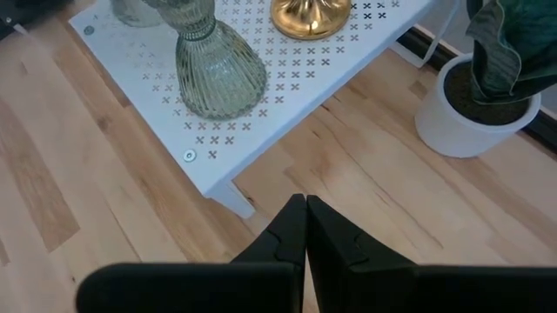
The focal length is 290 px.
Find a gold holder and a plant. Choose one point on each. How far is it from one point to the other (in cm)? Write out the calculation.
Gold holder: pixel (308, 20), depth: about 22.3 cm
Plant: pixel (513, 25), depth: about 21.0 cm
Offset across the image: about 15.2 cm
Depth offset = 22.3 - 21.0 = 1.3 cm
Total distance = sqrt(offset across the image^2 + depth offset^2) = sqrt(15.2^2 + 1.3^2) = 15.3 cm
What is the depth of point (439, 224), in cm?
31.6
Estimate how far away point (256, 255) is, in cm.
6.1
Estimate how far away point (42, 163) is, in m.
0.400
